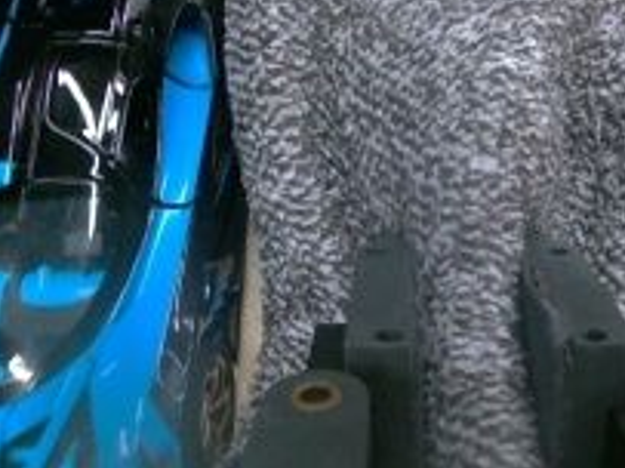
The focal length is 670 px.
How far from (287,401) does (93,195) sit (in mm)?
59

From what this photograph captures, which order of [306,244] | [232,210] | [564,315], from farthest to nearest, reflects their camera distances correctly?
1. [232,210]
2. [306,244]
3. [564,315]

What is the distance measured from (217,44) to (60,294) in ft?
0.17

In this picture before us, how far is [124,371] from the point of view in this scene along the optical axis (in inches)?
4.06

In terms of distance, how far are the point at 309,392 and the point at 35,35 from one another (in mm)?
83

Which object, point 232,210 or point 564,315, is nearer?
point 564,315

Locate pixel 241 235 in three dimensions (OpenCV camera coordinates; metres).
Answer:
(-0.012, 0.000, 0.124)

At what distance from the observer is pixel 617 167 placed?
0.09m

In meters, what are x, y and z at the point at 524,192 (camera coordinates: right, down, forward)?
(0.027, -0.005, 0.083)

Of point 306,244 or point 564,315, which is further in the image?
point 306,244

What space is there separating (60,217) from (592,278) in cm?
7.9

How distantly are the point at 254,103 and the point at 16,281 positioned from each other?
4.6 centimetres

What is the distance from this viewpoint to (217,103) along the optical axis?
12.4cm

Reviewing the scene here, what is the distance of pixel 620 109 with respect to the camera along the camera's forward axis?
3.63 inches

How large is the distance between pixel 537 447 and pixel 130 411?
0.196 ft

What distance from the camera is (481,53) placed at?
0.09 meters

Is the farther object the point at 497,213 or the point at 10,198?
the point at 10,198

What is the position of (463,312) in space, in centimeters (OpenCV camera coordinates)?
(1.8, 1.0, 7.9)

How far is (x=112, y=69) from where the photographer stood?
117 mm

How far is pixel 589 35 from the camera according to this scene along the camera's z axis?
0.307 ft

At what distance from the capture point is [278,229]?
93 millimetres

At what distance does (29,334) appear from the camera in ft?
0.35

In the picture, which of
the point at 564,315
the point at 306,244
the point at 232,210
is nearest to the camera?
the point at 564,315
